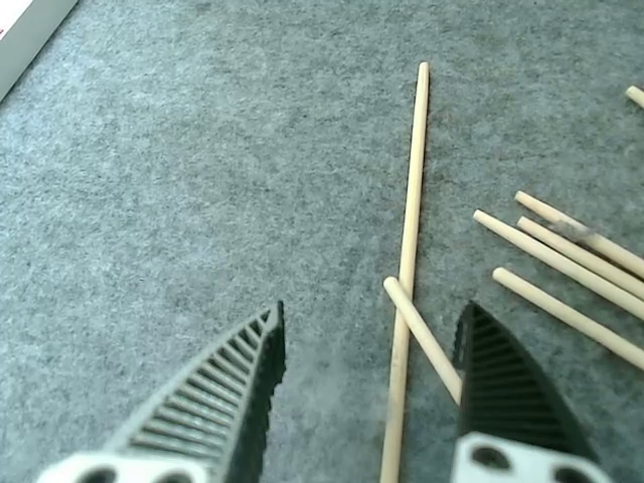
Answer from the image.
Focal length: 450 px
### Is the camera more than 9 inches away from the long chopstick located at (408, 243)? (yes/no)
no

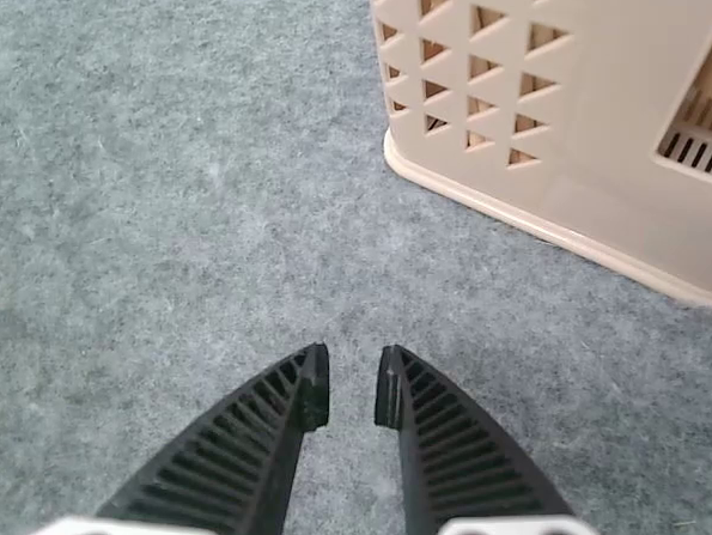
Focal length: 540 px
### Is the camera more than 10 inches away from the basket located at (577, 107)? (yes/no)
no

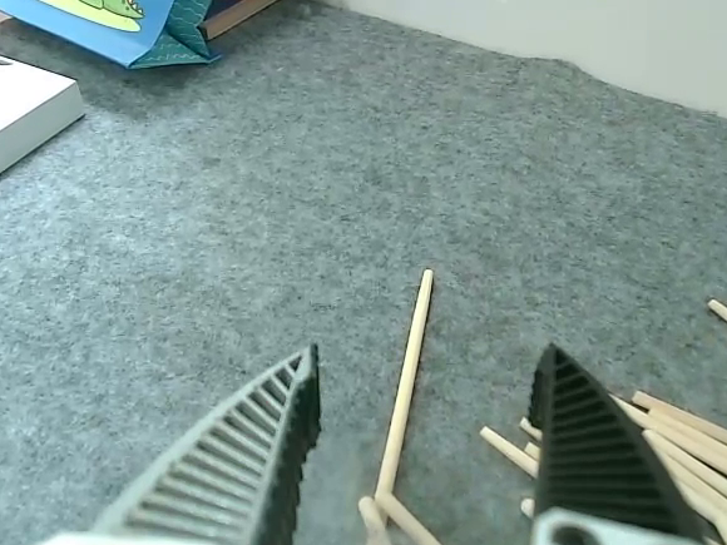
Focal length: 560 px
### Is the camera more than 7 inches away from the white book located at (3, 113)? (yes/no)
yes

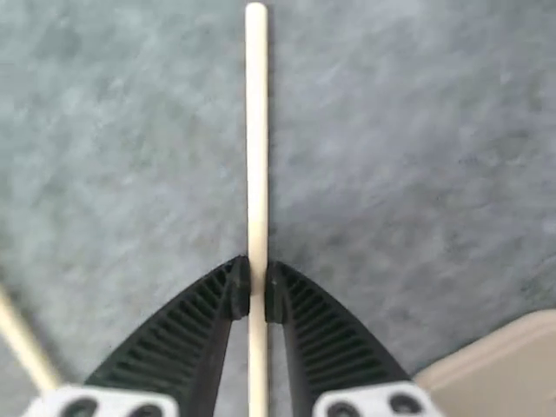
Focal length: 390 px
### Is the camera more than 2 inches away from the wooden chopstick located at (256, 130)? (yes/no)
yes

